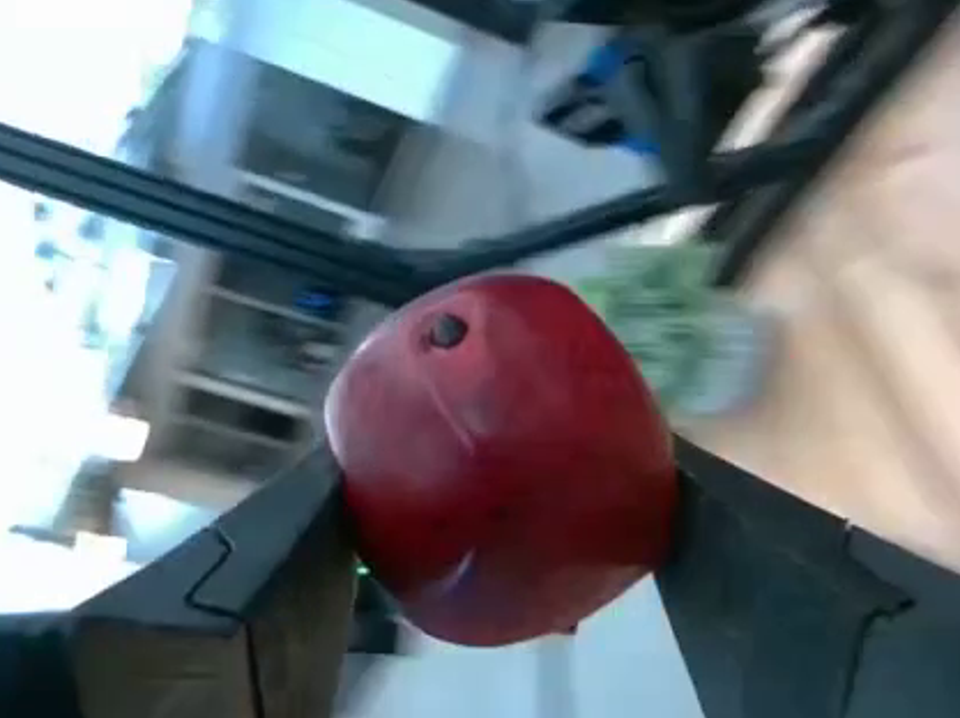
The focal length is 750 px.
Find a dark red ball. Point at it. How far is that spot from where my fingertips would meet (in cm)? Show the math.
Where the fingertips would meet: pixel (495, 463), depth ≈ 10.9 cm
Dark red ball: pixel (505, 459), depth ≈ 7.8 cm
Ahead = object depth − fingertip depth = 7.8 − 10.9 = -3.1 cm
Right of the fingertips ≈ -0.2 cm
Down from the fingertips ≈ -0.6 cm
Straight-line distance = √(ahead² + right² + down²) = √((-3.1)² + (-0.2)² + (-0.6)²) = 3.2 cm
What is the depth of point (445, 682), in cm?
317.3
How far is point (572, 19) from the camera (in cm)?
37.8
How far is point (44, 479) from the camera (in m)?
4.365
